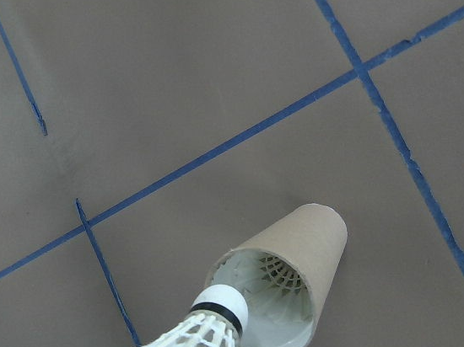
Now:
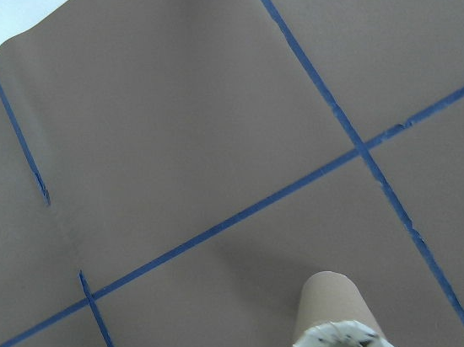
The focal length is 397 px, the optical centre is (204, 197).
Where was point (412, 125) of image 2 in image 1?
[421, 40]
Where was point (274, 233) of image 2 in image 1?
[262, 164]
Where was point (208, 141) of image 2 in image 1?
[197, 65]
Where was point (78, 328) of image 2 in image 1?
[77, 254]
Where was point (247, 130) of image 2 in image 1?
[237, 51]
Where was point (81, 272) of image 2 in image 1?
[77, 200]
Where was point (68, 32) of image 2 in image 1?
out of view
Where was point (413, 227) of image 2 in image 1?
[411, 158]
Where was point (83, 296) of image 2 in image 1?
[80, 223]
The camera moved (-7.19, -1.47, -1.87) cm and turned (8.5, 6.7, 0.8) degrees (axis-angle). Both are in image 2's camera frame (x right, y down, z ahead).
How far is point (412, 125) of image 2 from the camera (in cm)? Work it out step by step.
In image 1: (421, 40)
Lens distortion: small
With the camera's turn undone = (421, 40) rotated by (-8.5, -6.7, -0.8) degrees = (355, 109)
Disparity in x = 355 - 412 = -57 px
Pixels from centre = 355 - 204 = 151 px
Depth = (focal length × move right - pixels from centre × move ahead) / disparity = (397 × (-7.19) - 151 × (-1.87)) / (-57) = (-2854.43 - (-282.37)) / (-57) = -2572.06 / (-57) = 45.1 cm
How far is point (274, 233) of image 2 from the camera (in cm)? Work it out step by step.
In image 1: (262, 164)
Lens distortion: small
With the camera's turn undone = (262, 164) rotated by (-8.5, -6.7, -0.8) degrees = (215, 223)
Disparity in x = 215 - 274 = -59 px
Pixels from centre = 215 - 204 = 11 px
Depth = (focal length × move right - pixels from centre × move ahead) / disparity = (397 × (-7.19) - 11 × (-1.87)) / (-59) = (-2854.43 - (-20.57)) / (-59) = -2833.86 / (-59) = 48.0 cm
